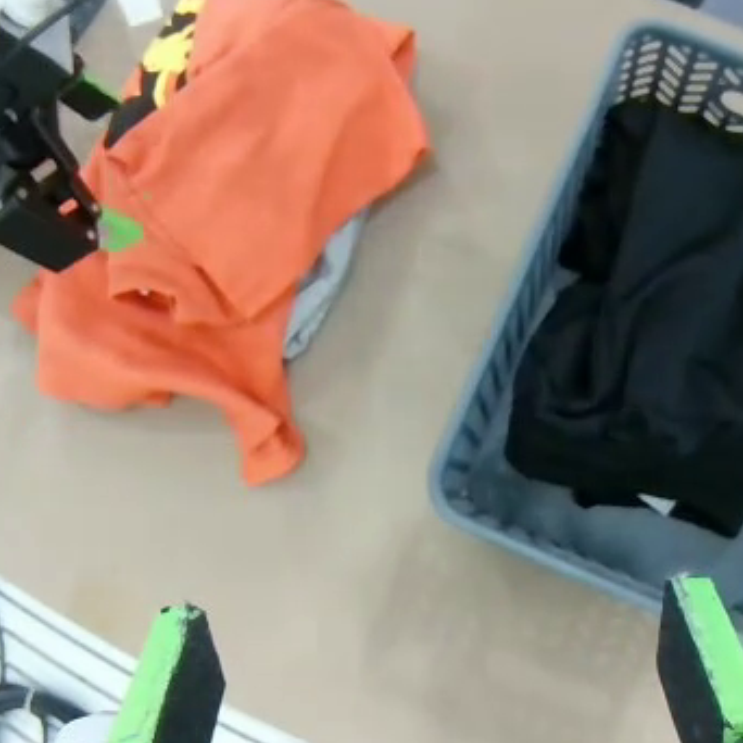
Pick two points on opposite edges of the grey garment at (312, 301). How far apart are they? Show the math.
Real size ~ 10.5 cm
Opposite edges: (284, 359), (356, 215)
Apparent size = sqrt((356 - 284)**2 + (359 - 215)**2) = 161 px
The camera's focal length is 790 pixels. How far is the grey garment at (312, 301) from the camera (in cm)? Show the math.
Distance = focal length * real size / apparent size = 790 * 10.5 / 161 = 51.5 cm
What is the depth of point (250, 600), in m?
0.501
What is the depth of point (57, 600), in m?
0.508
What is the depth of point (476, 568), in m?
0.496
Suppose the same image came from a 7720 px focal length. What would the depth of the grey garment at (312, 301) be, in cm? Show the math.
Distance = focal length * real size / apparent size = 7720 * 10.5 / 161 = 503.5 cm
